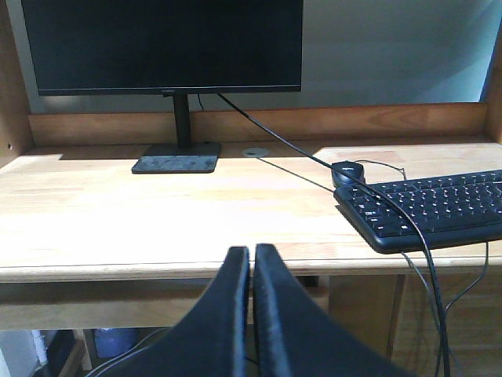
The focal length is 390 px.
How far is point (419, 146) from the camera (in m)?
0.924
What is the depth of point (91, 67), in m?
0.780
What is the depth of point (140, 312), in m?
0.554
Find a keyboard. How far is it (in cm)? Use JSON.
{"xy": [431, 207], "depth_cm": 58.1}
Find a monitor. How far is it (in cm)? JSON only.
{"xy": [161, 43], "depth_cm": 76.8}
